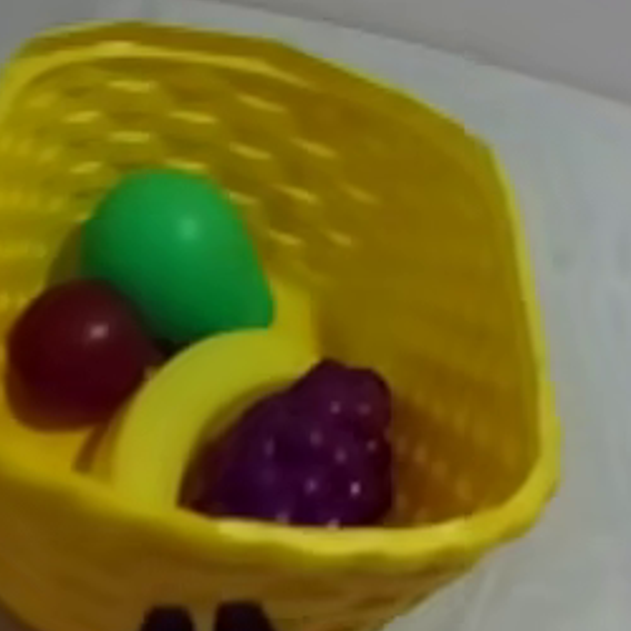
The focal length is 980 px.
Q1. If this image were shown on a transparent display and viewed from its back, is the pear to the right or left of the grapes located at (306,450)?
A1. Right

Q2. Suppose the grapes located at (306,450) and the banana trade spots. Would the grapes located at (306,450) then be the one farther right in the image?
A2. No

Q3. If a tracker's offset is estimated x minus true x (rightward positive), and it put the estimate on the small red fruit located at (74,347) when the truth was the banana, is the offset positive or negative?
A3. Negative

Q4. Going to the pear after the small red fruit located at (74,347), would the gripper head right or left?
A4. Right

